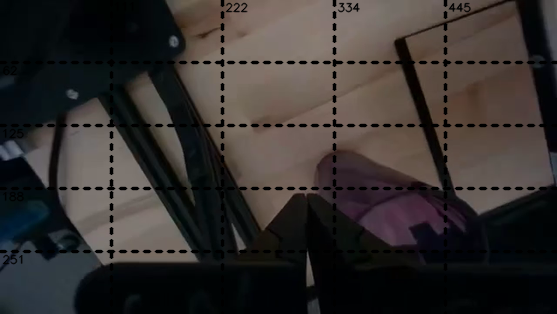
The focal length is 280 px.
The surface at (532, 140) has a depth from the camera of 32 centimetres.
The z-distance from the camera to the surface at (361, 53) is 29 centimetres.
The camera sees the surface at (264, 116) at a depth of 29 centimetres.
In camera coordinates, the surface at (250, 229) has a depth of 31 centimetres.
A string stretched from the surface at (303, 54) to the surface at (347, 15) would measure 6 centimetres.
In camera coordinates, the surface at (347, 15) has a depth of 27 centimetres.
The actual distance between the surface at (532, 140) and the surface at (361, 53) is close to 23 centimetres.
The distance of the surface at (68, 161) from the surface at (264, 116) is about 21 centimetres.
